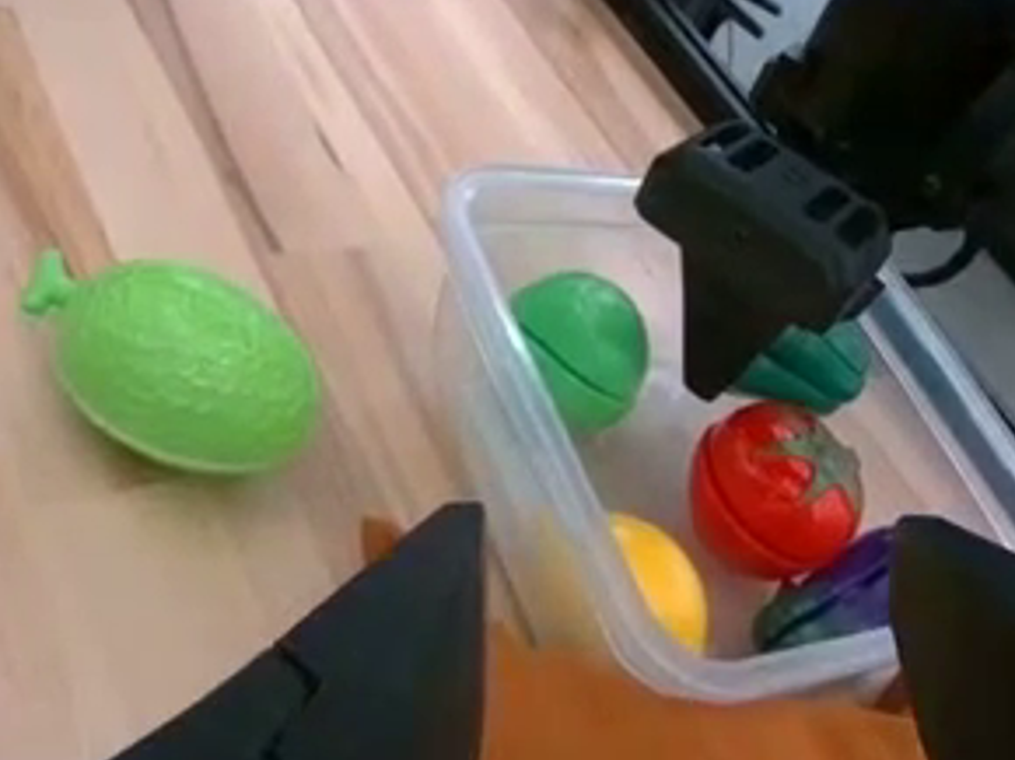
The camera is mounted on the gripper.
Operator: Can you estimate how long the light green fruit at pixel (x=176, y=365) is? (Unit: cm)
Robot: approximately 8.3 cm
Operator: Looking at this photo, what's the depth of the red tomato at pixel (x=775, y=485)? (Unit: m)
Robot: approximately 0.336 m
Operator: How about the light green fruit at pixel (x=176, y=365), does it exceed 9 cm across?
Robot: no
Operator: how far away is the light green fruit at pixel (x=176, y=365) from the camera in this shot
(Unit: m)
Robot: approximately 0.286 m
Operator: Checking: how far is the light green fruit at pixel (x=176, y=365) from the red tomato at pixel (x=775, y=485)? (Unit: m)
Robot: approximately 0.171 m
